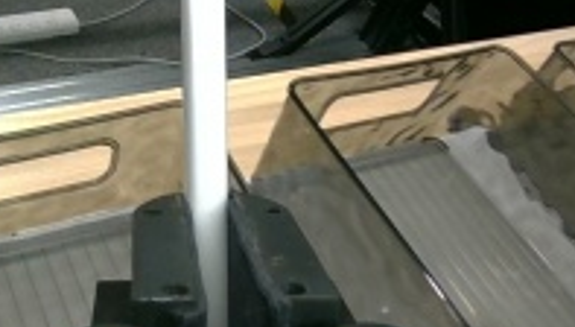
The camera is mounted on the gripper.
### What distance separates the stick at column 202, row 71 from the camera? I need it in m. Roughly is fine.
around 0.12 meters

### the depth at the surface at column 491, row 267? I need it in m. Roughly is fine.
around 0.38 meters

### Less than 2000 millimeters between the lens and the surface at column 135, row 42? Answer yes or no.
yes

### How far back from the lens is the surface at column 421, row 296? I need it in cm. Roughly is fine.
around 27 centimeters

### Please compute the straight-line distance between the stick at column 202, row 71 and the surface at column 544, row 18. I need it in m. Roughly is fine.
around 1.47 meters

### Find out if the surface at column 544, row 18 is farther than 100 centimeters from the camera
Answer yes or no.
yes

